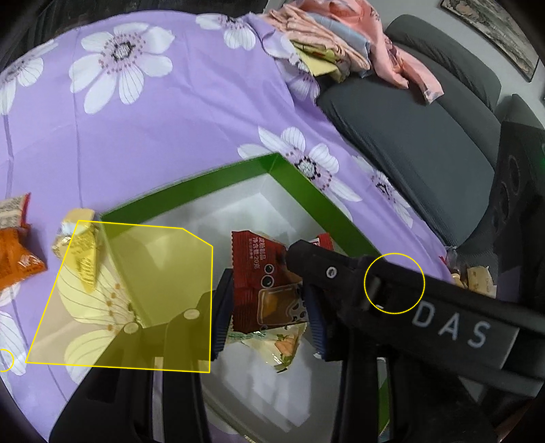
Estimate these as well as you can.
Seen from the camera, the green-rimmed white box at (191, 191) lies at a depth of 180 millimetres.
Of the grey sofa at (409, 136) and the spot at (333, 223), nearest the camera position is the spot at (333, 223).
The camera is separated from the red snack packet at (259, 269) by 116 millimetres.
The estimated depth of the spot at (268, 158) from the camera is 231 millimetres.
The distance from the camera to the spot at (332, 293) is 82 millimetres.
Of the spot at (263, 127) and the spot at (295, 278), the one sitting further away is the spot at (263, 127).
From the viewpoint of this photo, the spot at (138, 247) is 176 millimetres away.
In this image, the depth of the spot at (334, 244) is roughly 233 millimetres.
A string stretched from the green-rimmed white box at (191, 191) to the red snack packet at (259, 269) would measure 108 millimetres.
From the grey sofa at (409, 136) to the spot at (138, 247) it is 675 millimetres.
